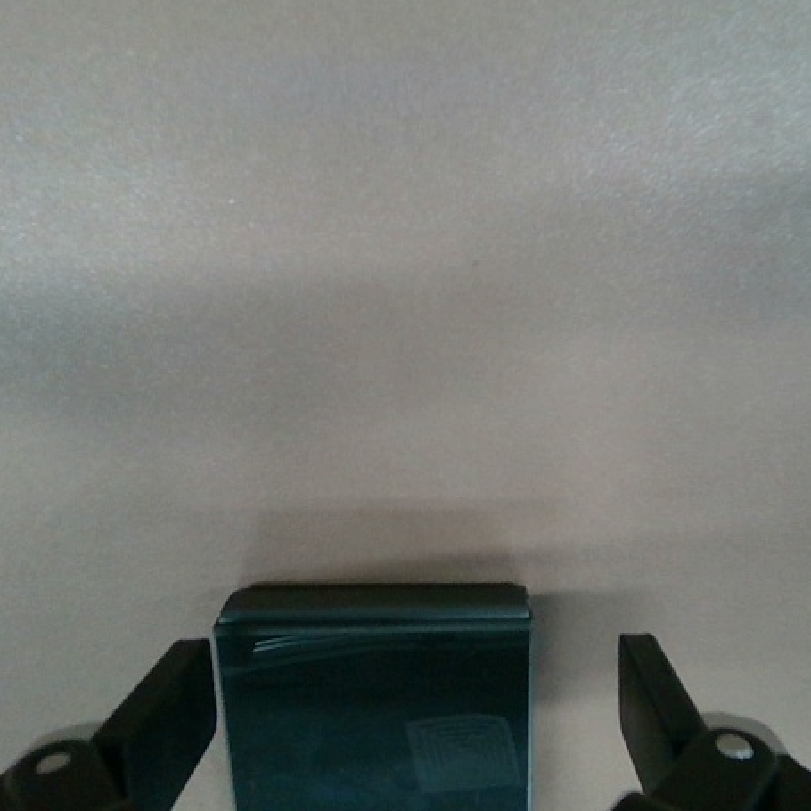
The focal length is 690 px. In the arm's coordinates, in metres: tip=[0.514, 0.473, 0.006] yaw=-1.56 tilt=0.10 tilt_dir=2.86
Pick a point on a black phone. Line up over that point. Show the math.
Black phone: pixel (373, 706)
Going straight down, the gripper lands at: (417, 649)
Gap right in the image ≈ -0.009 m
Gap up in the image ≈ -0.006 m
Image right, in the arm's axes = (cos(yaw), sin(yaw)) = (cos(-1.56), sin(-1.56)) = (0.011, -1.000)
Image up, in the arm's axes = (-sin(yaw), cos(yaw)) = (1.000, 0.011)
Move = gap right · image right + gap up · image up = -0.009 · (0.011, -1.000) + (-0.006) · (1.000, 0.011) = (-0.006, 0.009) m
New position = tip + move = (0.514, 0.473) + (-0.006, 0.009) = (0.508, 0.482) m
Length of the move = √((-0.006)² + 0.009²) = 0.011 m
Lined up to begin with (within 0.02 m)? 0.011 < 0.02, so yes
